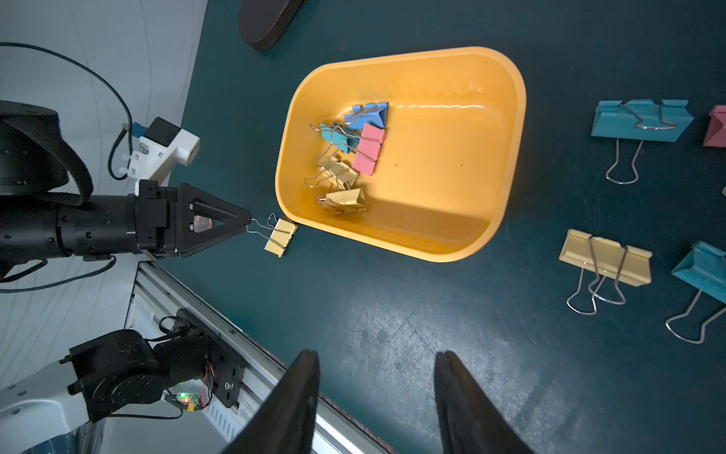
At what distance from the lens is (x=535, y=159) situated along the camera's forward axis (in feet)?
0.766

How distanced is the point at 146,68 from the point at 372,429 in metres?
0.705

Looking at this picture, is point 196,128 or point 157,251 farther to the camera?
point 196,128

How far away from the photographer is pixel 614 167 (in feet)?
0.678

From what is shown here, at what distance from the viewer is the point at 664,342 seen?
18.2cm

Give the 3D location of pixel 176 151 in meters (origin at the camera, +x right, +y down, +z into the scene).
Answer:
(-0.198, -0.066, 0.259)

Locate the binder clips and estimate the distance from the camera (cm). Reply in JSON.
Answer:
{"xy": [368, 152], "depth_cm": 30.1}

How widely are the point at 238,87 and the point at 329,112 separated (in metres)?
0.257

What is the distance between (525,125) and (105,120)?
2.284 feet

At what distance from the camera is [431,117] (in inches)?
11.17

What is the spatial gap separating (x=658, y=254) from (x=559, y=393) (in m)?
0.125

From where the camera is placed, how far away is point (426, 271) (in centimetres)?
26.9

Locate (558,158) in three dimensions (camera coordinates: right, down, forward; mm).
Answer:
(167, -52, 225)

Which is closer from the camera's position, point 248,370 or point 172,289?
point 248,370

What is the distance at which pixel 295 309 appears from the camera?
346mm

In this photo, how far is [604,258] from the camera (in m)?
0.194

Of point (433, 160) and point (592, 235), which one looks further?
point (433, 160)

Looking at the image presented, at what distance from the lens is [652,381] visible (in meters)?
0.183
